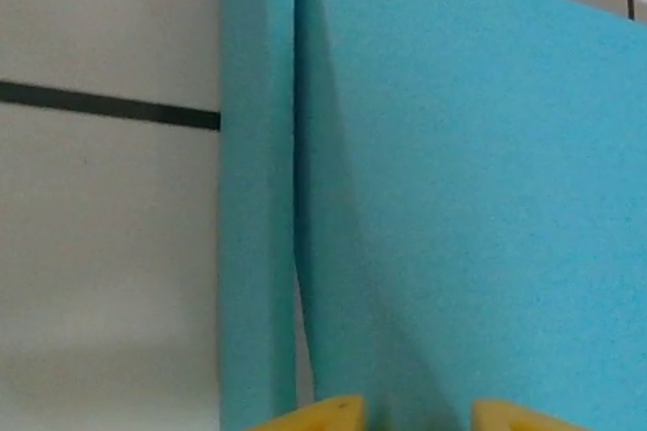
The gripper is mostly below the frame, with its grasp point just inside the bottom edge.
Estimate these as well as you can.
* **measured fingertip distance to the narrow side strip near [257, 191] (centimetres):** 4.9
